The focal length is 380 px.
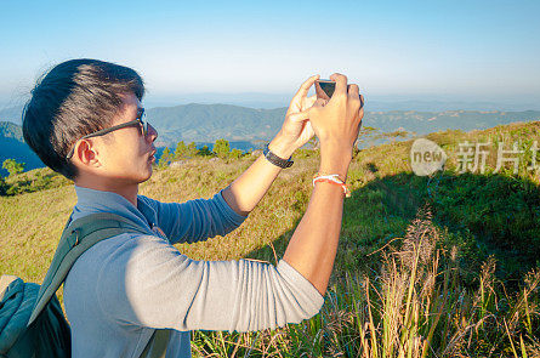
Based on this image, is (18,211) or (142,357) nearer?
(142,357)

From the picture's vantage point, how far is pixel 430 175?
10465 mm

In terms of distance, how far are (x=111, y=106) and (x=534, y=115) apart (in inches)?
625

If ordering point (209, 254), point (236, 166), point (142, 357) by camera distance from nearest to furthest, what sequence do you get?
point (142, 357) < point (209, 254) < point (236, 166)

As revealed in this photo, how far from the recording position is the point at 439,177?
10118 millimetres

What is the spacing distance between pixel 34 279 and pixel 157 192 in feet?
18.3

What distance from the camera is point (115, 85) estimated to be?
1336mm

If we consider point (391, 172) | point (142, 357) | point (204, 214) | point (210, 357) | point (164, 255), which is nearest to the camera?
point (164, 255)

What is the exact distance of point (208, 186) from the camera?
14.0 m

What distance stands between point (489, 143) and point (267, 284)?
10.8 m

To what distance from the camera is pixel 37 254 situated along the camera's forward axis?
1182 centimetres

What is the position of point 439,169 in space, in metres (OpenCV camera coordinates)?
(4.02, -0.28, 10.49)

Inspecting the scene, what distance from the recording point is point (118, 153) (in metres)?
1.34

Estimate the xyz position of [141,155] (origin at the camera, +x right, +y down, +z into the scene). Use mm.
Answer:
(-505, -89, 1412)

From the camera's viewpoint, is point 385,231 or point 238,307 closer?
point 238,307

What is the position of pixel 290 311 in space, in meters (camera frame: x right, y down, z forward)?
(0.04, 0.34, 1.05)

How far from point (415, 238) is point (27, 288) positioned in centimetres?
212

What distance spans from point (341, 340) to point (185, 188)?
12.1 m

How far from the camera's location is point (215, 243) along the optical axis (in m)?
9.54

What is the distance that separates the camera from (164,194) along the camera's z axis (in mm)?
14097

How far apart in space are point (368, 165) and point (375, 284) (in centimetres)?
869

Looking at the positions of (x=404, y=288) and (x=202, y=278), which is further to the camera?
(x=404, y=288)

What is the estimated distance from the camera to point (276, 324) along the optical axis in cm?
99
